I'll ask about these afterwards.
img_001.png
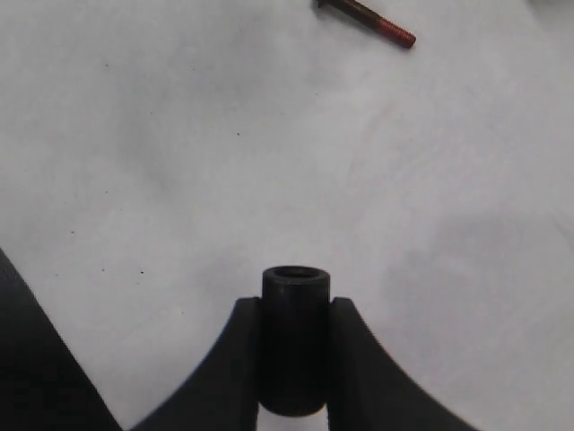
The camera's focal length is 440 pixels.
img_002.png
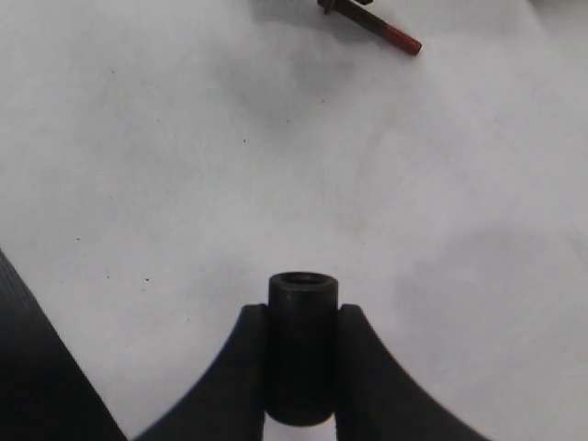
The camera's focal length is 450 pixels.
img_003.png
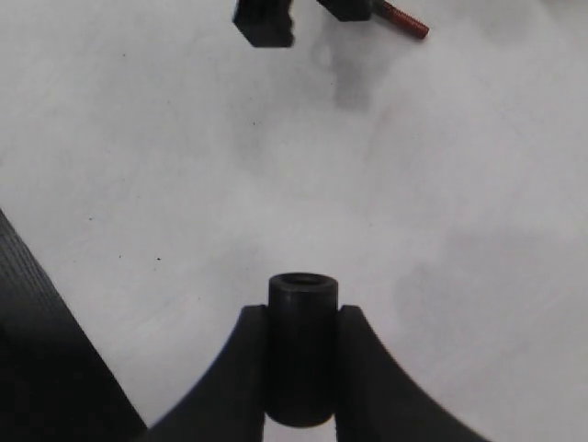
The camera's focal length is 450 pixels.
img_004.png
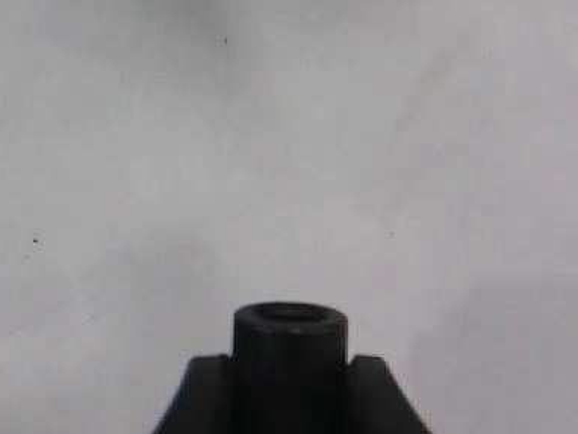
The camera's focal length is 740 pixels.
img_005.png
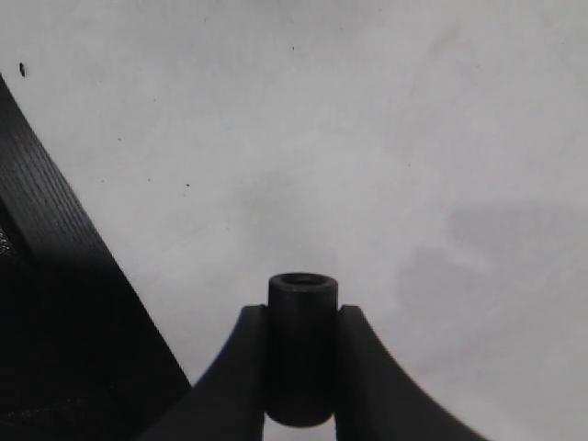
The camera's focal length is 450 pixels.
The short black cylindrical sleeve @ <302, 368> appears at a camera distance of 11 centimetres.
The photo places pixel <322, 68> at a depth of 28 centimetres.
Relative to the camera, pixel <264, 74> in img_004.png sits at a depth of 30 centimetres.
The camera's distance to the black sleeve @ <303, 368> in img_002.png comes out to 10 centimetres.
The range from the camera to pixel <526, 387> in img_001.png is 29 centimetres.
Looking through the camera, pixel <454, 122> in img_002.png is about 31 centimetres away.
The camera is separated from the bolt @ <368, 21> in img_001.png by 29 centimetres.
